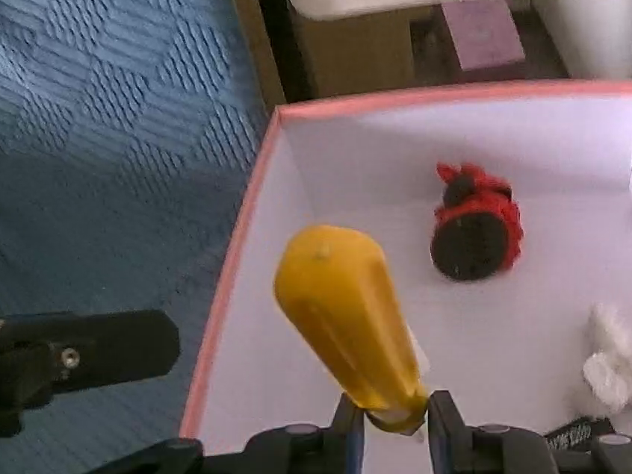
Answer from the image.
need width of the toy @ [475, 236]
Options: 13 cm | 7 cm
7 cm
Find the distance between the box @ [232, 275] and the toy @ [475, 236].
Options: 18 cm | 12 cm
18 cm
What depth would a depth sensor at the camera report for the toy @ [475, 236]?
Options: 41 cm | 11 cm | 17 cm | 27 cm
41 cm
What's the distance to the box @ [232, 275] from the camera position?
Options: 19 cm | 57 cm | 11 cm | 33 cm
33 cm
